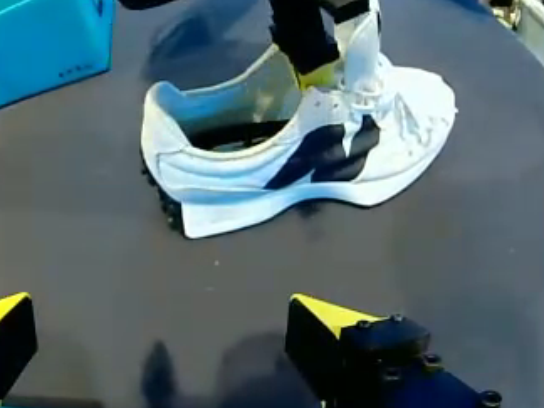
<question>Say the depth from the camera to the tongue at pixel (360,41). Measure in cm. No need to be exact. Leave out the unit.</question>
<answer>20</answer>
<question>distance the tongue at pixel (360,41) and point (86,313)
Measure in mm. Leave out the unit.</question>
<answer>284</answer>
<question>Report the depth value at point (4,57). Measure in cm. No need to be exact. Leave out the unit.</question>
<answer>33</answer>
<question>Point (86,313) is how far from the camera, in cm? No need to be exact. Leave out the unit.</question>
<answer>25</answer>
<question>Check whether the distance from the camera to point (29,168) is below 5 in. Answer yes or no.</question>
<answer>No.</answer>
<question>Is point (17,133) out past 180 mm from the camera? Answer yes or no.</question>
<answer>Yes.</answer>
